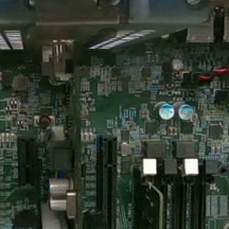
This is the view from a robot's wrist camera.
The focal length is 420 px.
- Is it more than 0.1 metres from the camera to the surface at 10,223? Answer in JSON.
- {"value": true}
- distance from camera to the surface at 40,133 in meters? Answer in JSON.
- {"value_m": 0.212}
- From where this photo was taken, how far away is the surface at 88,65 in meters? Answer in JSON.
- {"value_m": 0.214}
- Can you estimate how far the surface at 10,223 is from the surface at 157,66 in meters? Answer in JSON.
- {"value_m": 0.111}
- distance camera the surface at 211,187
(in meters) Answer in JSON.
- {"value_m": 0.232}
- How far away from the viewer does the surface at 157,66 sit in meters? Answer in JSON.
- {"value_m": 0.221}
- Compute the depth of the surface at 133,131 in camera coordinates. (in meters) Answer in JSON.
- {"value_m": 0.221}
